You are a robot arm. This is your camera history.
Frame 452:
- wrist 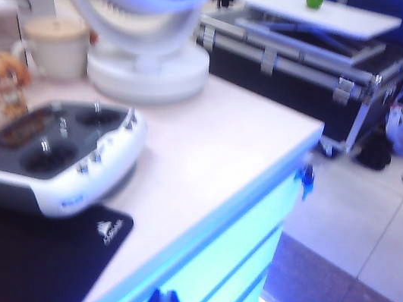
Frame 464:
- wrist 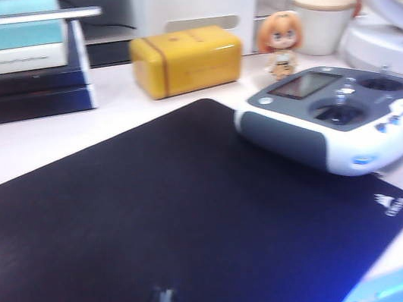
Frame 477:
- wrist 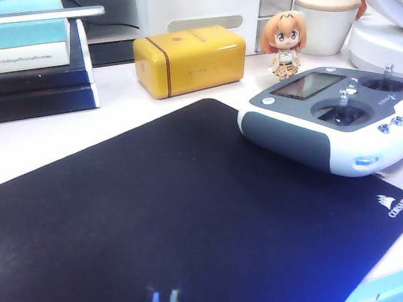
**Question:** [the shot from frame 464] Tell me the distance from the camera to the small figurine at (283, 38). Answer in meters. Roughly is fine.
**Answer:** Its depth is about 0.43m.

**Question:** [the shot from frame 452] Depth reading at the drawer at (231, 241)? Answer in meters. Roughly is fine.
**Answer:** Around 0.46m.

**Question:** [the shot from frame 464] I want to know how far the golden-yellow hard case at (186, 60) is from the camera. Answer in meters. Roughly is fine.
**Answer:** 0.44m.

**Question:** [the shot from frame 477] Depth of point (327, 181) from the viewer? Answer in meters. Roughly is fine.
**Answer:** Point (327, 181) sits about 0.32m away.

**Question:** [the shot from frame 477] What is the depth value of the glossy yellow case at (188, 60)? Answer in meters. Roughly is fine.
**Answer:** That's 0.44m.

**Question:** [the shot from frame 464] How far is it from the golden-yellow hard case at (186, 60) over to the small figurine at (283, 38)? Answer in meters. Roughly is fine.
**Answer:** Roughly 0.12m.

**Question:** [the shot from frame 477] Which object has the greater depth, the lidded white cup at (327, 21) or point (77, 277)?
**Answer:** It would be the lidded white cup at (327, 21).

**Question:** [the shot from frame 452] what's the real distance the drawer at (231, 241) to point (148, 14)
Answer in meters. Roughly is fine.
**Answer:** Roughly 0.35m.

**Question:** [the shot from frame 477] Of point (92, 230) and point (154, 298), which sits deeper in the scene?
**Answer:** Point (92, 230) is further.

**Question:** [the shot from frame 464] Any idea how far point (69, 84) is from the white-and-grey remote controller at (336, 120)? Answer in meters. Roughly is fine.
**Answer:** About 0.31m.

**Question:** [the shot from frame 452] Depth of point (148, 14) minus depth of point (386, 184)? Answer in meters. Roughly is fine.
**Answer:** -1.20m, approximately.

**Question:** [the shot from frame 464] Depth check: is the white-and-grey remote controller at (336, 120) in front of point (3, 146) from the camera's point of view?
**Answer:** Yep.

